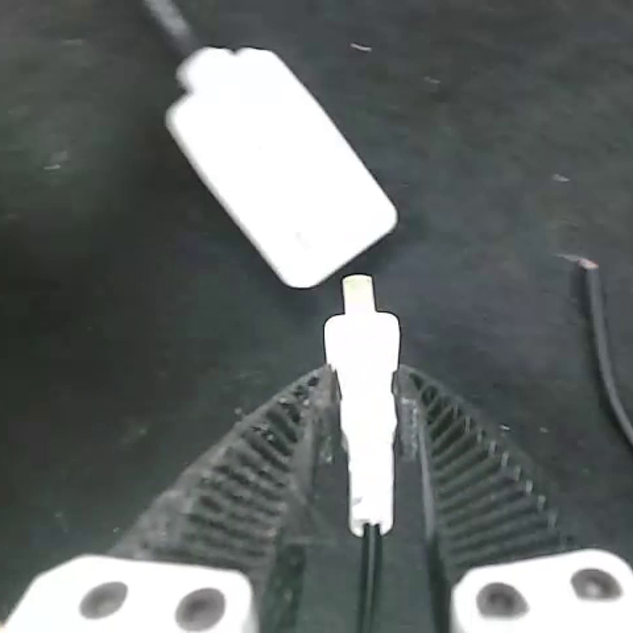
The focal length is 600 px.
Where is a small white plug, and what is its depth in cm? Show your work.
Location: (365, 358)
Edges: (362, 274), (362, 534)
Size in the image = 534 - 274 = 260 px
True size ≈ 5.4 cm
Distance = focal length · true size / size in the image = 600 · 5.4 / 260 = 12.5 cm
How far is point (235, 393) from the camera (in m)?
0.160
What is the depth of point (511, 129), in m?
0.152
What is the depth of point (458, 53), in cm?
14.9
